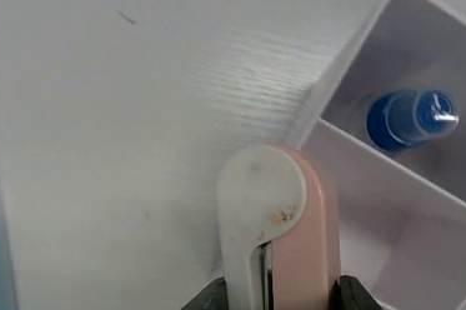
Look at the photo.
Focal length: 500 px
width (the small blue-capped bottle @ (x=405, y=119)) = 21 mm
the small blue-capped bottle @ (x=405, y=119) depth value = 175 mm
